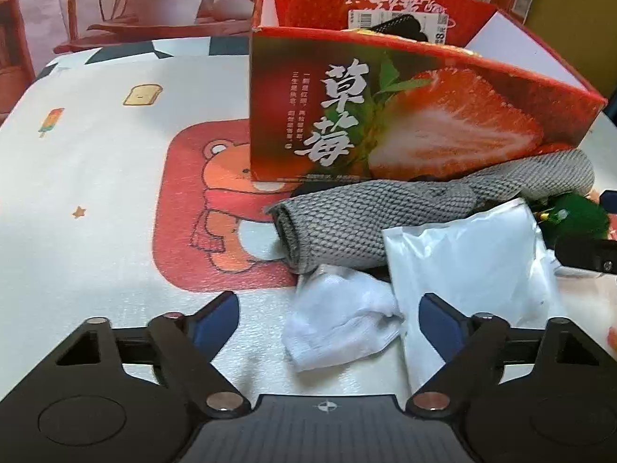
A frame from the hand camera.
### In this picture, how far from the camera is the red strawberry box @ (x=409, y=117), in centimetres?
about 23.0 centimetres

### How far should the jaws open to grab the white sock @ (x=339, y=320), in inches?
about 2.5 inches

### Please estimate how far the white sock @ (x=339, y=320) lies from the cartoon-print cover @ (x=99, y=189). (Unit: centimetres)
about 21.1 centimetres

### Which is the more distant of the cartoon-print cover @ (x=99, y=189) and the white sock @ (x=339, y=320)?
the cartoon-print cover

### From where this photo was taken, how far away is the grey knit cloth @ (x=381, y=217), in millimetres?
about 204 millimetres

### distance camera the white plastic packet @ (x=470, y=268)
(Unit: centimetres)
about 21.1 centimetres

